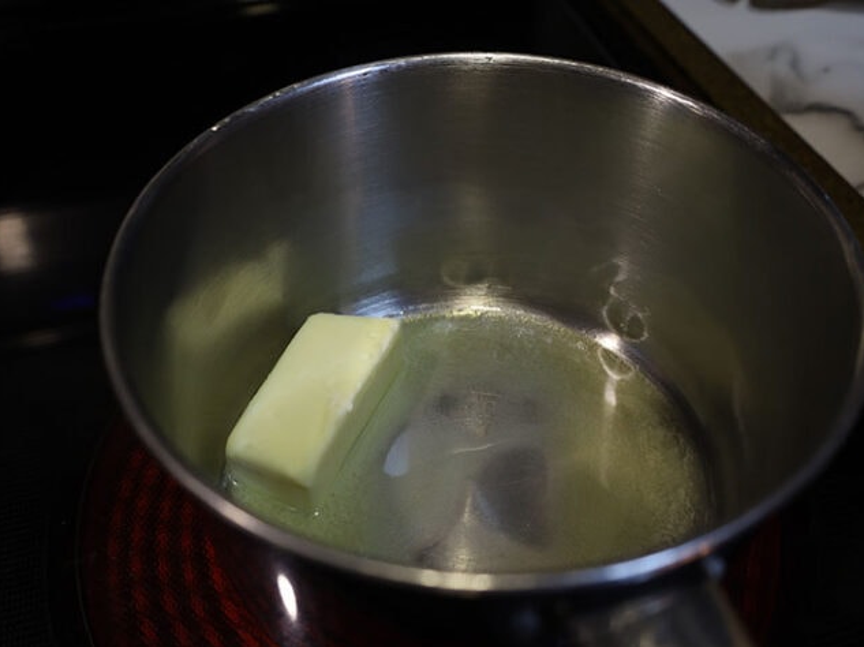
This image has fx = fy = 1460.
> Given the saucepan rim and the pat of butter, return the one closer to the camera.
the saucepan rim
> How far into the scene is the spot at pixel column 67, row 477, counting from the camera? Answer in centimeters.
about 35.7 centimeters
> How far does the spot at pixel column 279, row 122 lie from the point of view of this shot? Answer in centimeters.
about 35.5 centimeters
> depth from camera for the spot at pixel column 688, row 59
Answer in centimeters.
about 42.0 centimeters
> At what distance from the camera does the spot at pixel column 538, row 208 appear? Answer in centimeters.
about 39.8 centimeters
